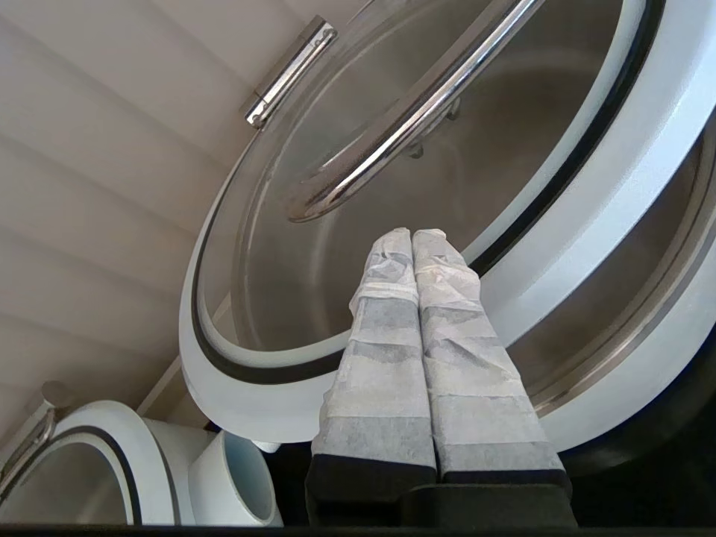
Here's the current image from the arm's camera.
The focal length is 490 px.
Determine the distance from the spot at [370, 42] to the spot at [83, 294].
A. 155.7 cm
B. 36.3 cm
C. 75.2 cm
D. 322.2 cm
B

Determine the distance from the spot at [306, 123] to the spot at [218, 93].
A. 10.1 cm
B. 5.1 cm
A

Determine the distance from the spot at [192, 497] to the spot at [13, 121].
A. 101.7 cm
B. 32.1 cm
C. 181.1 cm
D. 57.1 cm
B

30 cm — is the spot at [370, 42] closer than that to the camera?
A. Yes
B. No
B

